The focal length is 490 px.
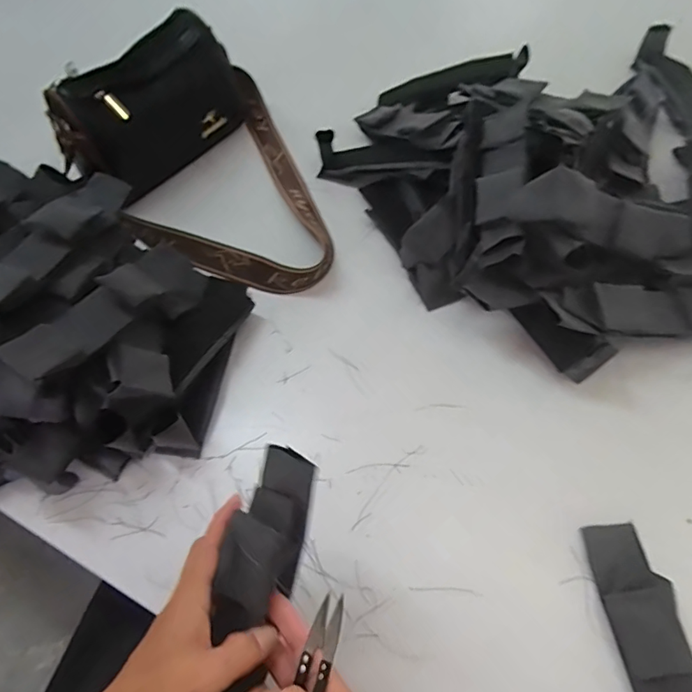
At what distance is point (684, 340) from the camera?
0.48 meters

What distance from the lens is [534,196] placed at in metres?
0.43

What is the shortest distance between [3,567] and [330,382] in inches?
51.46

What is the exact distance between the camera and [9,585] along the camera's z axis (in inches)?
48.28

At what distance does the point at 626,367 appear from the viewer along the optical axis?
478mm

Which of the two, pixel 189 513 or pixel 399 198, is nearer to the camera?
pixel 189 513

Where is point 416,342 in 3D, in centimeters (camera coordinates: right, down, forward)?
(7.5, -0.3, 51.6)

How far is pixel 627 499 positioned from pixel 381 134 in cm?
50.2

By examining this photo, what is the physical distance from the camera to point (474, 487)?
42.1 centimetres

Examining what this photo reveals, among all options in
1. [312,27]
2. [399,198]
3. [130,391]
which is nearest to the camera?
[130,391]

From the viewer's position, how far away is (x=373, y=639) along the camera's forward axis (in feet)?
1.22

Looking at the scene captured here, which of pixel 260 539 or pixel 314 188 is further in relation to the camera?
pixel 314 188

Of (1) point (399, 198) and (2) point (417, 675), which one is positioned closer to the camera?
(2) point (417, 675)

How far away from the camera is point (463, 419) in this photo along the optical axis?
1.521 ft

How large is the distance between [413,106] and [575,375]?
46.3 cm

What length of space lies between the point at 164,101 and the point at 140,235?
0.18 m

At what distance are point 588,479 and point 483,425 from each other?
3.84 inches

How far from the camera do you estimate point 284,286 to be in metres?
0.55

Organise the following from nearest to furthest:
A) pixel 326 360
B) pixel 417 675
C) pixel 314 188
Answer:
pixel 417 675 < pixel 326 360 < pixel 314 188

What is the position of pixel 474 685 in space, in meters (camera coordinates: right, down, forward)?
(0.095, 0.251, 0.356)

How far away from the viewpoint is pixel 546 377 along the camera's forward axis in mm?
477

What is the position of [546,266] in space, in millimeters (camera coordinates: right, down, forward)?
(187, -74, 459)

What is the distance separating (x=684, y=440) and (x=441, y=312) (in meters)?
0.25
